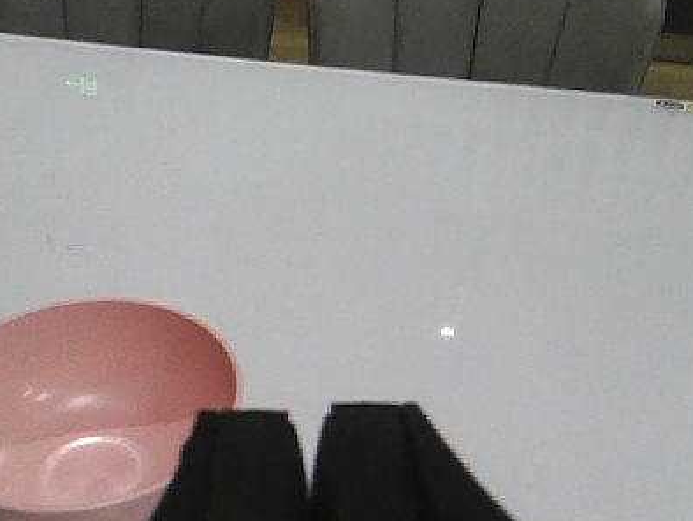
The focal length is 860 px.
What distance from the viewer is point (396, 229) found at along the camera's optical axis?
618 millimetres

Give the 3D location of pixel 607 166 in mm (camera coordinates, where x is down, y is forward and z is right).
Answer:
(-77, 725, 213)

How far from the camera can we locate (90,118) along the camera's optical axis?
74.6 cm

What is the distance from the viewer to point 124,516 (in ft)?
1.076

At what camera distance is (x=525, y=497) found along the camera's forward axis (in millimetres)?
416

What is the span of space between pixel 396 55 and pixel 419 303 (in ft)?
2.676

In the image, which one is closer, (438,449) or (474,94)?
(438,449)

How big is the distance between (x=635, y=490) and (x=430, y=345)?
13.3 cm

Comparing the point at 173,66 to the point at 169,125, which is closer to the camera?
the point at 169,125

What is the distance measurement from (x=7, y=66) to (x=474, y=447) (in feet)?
2.080

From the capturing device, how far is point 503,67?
1287 mm

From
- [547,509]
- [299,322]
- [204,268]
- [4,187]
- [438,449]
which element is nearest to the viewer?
[438,449]

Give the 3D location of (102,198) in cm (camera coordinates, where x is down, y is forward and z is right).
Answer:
(-4.6, 62.9, -18.0)

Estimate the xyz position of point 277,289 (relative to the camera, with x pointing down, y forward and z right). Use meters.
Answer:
(0.018, 0.544, -0.044)

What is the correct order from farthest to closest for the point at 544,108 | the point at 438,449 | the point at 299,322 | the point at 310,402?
the point at 544,108
the point at 299,322
the point at 310,402
the point at 438,449

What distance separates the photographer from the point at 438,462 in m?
0.098

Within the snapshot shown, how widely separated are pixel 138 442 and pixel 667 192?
0.467 meters

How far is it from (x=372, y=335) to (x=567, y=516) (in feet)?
0.498

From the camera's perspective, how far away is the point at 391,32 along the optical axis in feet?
4.169

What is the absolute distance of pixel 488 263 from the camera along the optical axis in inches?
23.11

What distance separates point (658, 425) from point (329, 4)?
0.877m

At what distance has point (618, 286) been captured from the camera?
0.575 metres

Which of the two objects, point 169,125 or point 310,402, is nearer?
point 310,402
